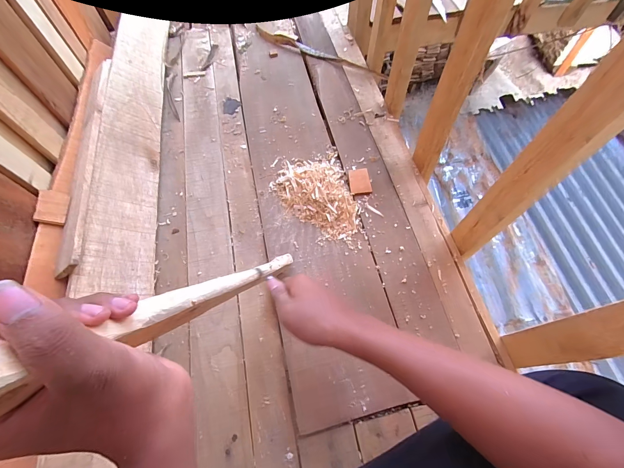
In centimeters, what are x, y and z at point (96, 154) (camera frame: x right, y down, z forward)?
(-42.1, -15.6, 58.0)

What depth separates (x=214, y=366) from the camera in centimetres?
48.5

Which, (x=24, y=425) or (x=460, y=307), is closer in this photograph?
(x=24, y=425)

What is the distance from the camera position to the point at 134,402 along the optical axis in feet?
0.539

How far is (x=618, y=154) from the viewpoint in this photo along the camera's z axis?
132.1cm

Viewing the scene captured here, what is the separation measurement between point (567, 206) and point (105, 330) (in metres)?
1.576

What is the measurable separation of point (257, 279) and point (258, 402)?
0.215 metres

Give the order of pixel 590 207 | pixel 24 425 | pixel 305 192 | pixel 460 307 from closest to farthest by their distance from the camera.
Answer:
pixel 24 425
pixel 460 307
pixel 305 192
pixel 590 207

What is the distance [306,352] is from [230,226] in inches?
11.46

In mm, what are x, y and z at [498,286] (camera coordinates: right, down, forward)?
(654, 185, 1039)

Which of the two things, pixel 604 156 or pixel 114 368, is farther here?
pixel 604 156

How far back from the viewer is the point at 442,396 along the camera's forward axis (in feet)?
0.920

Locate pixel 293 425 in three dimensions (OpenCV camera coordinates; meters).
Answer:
(-0.029, 0.292, 0.454)

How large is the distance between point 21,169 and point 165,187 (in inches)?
8.99

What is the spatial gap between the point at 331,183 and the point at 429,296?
29.3 cm

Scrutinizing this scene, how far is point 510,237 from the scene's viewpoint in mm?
1089

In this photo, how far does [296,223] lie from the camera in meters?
0.607

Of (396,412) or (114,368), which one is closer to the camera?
(114,368)

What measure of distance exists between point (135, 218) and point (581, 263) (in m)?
1.497

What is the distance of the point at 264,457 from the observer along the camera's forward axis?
1.430 ft

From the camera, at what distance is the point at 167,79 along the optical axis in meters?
0.816

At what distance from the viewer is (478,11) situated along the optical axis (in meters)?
0.414

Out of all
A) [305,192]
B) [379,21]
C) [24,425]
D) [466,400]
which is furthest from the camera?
[379,21]
